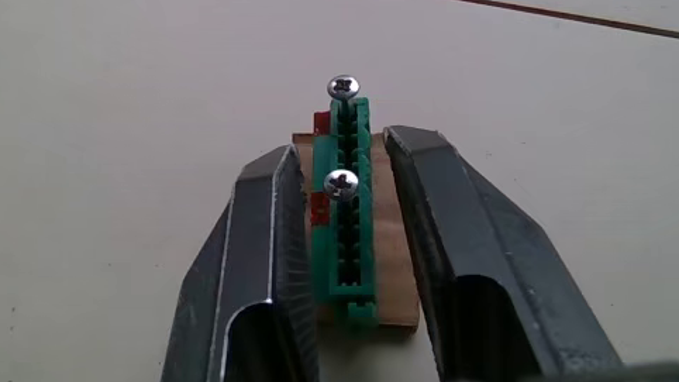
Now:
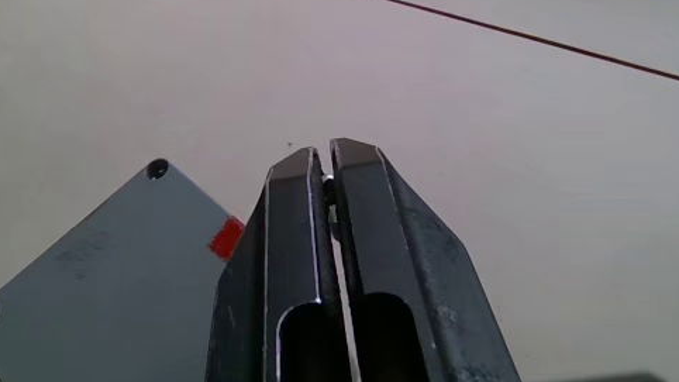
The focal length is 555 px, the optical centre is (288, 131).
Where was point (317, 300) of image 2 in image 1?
on the gripper
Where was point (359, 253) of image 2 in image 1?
on the gripper
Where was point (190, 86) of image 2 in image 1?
out of view
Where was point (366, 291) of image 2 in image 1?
on the gripper
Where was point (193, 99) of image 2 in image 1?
out of view
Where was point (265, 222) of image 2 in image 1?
on the gripper
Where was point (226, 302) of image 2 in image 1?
on the gripper
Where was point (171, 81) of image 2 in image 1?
out of view
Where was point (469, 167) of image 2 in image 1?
out of view
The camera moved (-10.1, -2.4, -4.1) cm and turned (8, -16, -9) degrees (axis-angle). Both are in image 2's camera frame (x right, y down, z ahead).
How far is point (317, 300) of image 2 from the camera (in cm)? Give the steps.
In image 1: it moves with the camera, so can't triangulate
Estimated depth ≈ 6.3 cm
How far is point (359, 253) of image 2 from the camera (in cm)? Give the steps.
In image 1: it moves with the camera, so can't triangulate
Estimated depth ≈ 6.8 cm
